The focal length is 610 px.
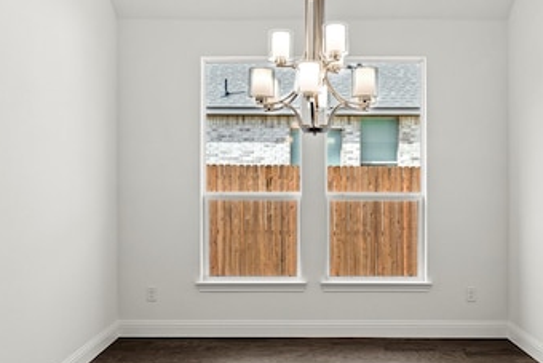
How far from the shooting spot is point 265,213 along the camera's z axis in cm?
498

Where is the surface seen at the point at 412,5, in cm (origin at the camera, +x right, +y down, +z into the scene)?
(109, -135, 465)

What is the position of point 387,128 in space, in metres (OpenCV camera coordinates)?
(0.94, -0.43, 4.91)

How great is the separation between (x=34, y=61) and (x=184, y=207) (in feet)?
5.95

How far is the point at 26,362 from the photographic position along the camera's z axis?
329 centimetres

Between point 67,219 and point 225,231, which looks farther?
point 225,231

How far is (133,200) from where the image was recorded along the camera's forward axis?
4928mm

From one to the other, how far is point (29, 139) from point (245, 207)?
2.01 metres

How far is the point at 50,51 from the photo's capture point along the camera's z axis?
3.62m

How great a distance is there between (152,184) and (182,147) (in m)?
0.38

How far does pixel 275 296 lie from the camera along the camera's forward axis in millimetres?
4875

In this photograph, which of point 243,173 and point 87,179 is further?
point 243,173

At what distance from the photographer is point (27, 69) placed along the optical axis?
11.0 feet

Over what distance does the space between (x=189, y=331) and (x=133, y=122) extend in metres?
1.71

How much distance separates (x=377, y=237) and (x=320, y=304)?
709mm

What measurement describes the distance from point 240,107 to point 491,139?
6.61ft

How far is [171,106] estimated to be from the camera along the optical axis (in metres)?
4.91

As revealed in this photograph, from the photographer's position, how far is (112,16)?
15.7 ft

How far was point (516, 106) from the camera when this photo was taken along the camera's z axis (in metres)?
4.48

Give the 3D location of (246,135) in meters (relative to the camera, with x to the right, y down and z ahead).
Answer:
(-0.20, -0.38, 5.00)

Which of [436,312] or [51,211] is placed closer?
[51,211]
